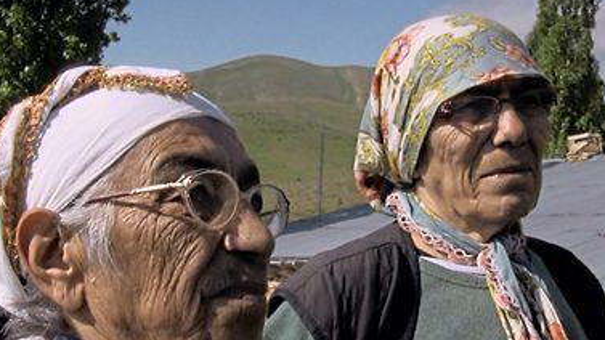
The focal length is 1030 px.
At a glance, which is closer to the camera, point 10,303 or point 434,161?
point 10,303

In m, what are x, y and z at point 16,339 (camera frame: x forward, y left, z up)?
(1.45, 0.40, -0.24)

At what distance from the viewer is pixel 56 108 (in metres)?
1.47

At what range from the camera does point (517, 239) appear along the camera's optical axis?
234 cm

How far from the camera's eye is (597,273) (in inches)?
356

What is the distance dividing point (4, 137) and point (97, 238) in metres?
0.21

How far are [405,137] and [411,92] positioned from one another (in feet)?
0.34

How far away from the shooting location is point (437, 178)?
232 centimetres

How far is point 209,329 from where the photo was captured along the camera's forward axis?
138cm

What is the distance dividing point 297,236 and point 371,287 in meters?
12.1

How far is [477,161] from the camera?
2.27 metres

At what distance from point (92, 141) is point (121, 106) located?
70 millimetres

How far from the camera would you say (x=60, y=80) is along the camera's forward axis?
148 cm

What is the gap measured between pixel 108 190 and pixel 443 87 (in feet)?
3.52

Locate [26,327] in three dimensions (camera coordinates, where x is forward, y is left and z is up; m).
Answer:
(1.44, 0.38, -0.22)

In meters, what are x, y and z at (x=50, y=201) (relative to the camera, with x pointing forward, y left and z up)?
(1.39, 0.33, -0.04)

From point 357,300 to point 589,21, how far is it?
86.1 feet

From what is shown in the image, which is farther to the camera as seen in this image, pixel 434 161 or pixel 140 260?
pixel 434 161

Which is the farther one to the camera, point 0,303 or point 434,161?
point 434,161

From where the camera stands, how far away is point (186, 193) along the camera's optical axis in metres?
1.40

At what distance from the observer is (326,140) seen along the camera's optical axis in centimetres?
7445
